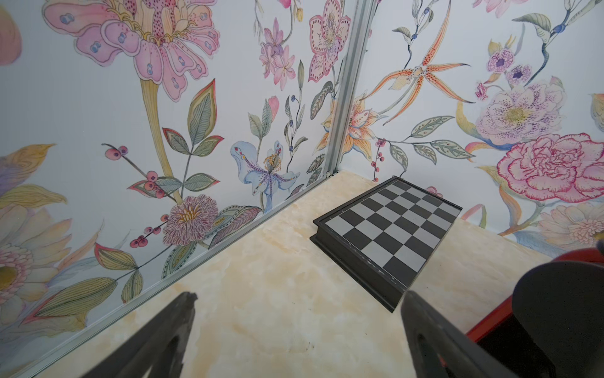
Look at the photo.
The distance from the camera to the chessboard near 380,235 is 34.8 centimeters.
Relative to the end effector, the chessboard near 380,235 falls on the right.
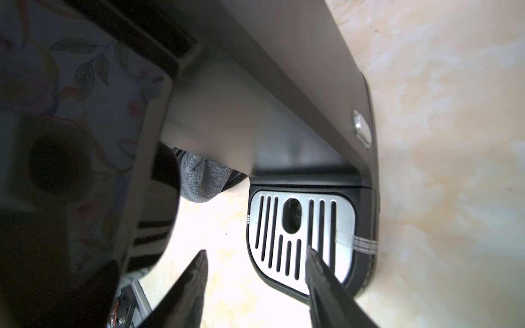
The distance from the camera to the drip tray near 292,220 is 16.9 centimeters.
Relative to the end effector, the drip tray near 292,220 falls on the right.
